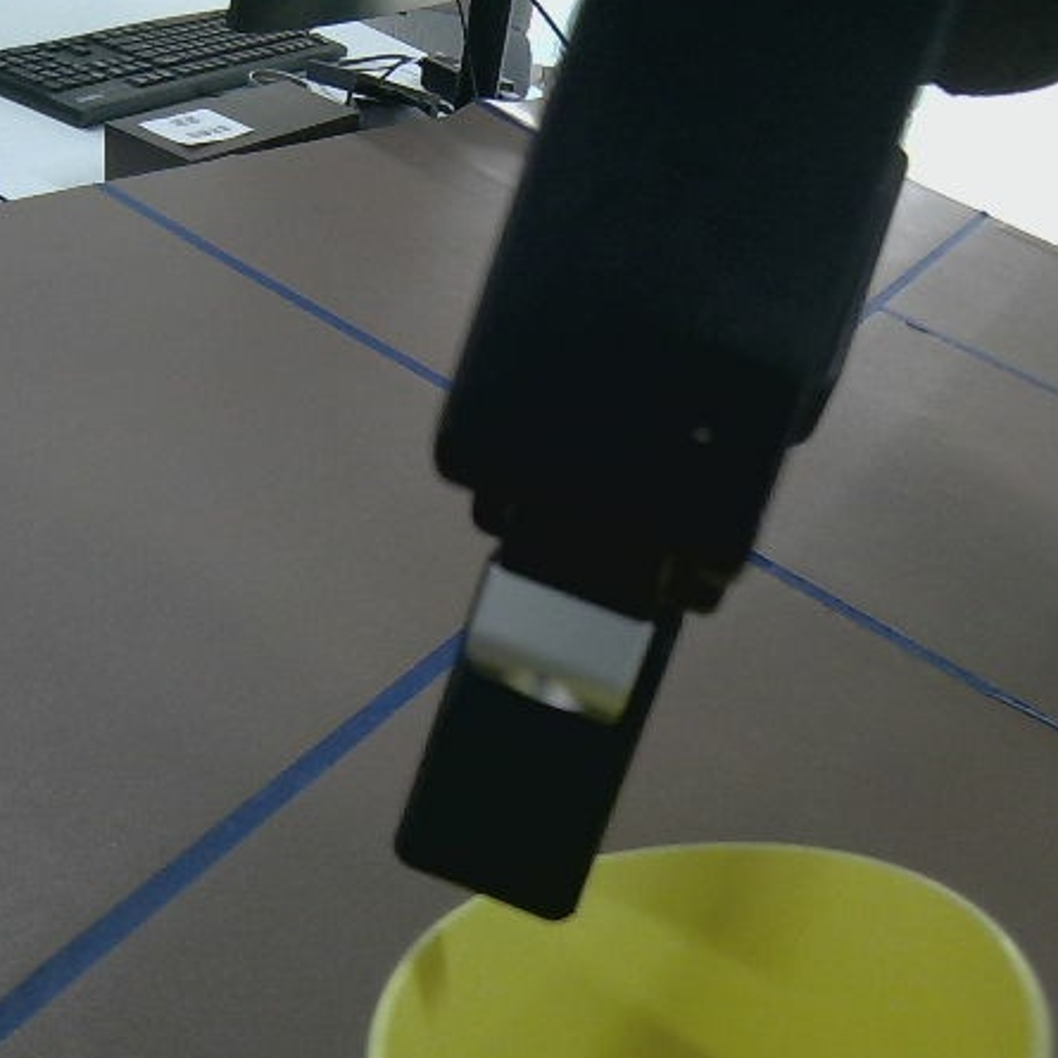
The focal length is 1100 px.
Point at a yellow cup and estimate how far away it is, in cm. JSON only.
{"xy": [742, 987], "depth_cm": 18.5}
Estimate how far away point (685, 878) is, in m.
0.190
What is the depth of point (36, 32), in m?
1.063
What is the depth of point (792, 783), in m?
0.442
